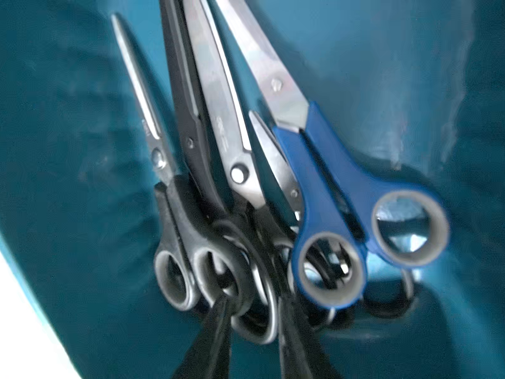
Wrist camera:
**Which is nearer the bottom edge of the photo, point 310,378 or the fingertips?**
Point 310,378

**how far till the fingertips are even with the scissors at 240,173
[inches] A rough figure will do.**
1

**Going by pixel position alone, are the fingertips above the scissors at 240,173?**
No

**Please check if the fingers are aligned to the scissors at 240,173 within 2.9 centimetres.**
No

